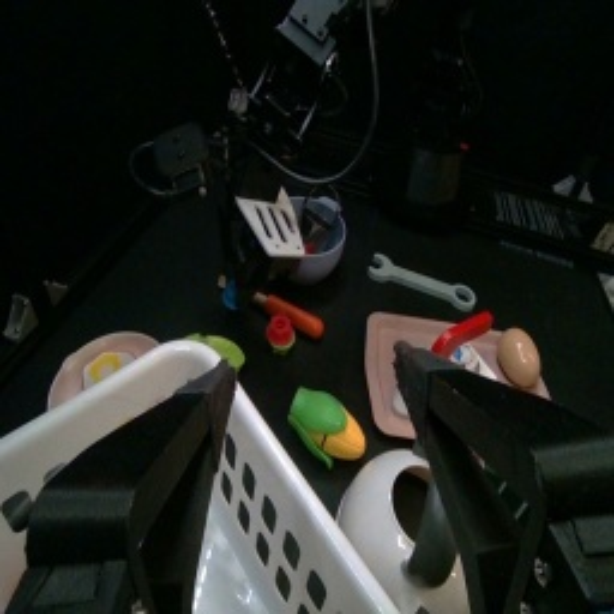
### Next: depth of point x=406, y=190 minus depth of point x=197, y=262.
Options: 11.2 centimetres | 16.3 centimetres
11.2 centimetres

### Not the pixel distance, the real one: how far is point x=356, y=68 from point x=255, y=133?
Options: 94.8 centimetres | 180.7 centimetres | 49.7 centimetres | 26.1 centimetres
49.7 centimetres

### Which is farther out, point x=437, y=123 or point x=356, y=68?
Options: point x=437, y=123 | point x=356, y=68
point x=356, y=68

